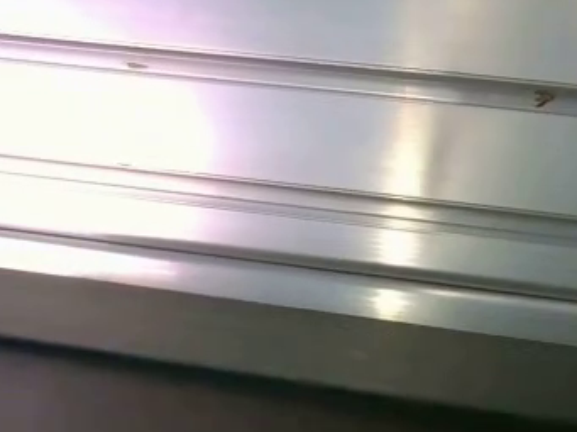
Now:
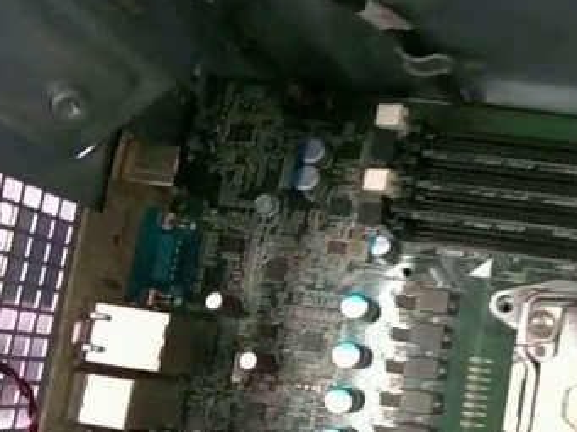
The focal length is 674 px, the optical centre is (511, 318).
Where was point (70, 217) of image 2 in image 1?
out of view
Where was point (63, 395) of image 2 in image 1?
out of view
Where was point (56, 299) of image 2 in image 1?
out of view
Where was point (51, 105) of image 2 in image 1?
out of view
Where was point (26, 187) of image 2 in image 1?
out of view
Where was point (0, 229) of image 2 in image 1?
out of view
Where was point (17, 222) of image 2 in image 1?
out of view
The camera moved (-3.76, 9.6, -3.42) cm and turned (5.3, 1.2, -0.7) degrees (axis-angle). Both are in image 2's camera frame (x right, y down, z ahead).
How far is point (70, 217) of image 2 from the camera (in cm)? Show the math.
In image 1: out of view, so can't triangulate
Estimated depth ≈ 18.2 cm
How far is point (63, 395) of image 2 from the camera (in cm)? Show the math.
In image 1: out of view, so can't triangulate
Estimated depth ≈ 18.6 cm
